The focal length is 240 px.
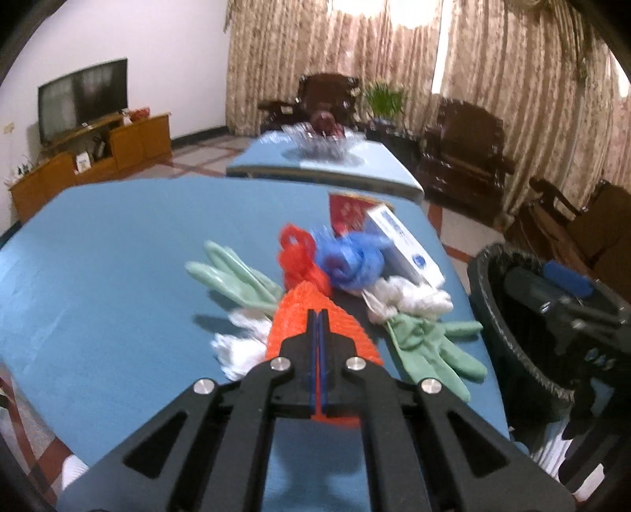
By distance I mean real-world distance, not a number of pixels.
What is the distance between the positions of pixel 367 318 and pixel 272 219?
240mm

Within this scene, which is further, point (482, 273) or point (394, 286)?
point (482, 273)

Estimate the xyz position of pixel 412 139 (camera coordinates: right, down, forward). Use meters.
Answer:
(0.854, -1.055, 1.843)

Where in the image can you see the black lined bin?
(513, 315)

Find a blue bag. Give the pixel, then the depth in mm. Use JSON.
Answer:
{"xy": [351, 260], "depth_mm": 251}

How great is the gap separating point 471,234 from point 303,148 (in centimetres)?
144.2

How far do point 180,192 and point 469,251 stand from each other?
157.1cm

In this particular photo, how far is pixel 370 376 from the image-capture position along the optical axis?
0.235 feet

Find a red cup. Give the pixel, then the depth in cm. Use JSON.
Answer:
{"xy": [347, 211], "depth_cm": 34.6}

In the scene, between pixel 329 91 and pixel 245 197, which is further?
pixel 329 91

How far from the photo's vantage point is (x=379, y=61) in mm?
1973

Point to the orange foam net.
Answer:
[294, 315]

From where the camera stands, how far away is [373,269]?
256 mm

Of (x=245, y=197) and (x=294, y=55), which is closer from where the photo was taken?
(x=245, y=197)

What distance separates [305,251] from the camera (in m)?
0.24

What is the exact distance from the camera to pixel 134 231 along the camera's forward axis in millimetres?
354

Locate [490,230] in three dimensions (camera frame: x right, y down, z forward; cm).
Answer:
(145.6, -23.1, 164.0)

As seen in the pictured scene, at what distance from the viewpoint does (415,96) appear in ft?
6.71

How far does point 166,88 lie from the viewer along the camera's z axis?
6.951 ft

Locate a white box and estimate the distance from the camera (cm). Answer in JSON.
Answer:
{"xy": [406, 246], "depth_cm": 27.3}

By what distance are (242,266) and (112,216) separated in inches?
16.37

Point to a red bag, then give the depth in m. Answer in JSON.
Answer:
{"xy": [298, 256], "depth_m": 0.234}

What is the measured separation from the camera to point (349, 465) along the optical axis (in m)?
0.14
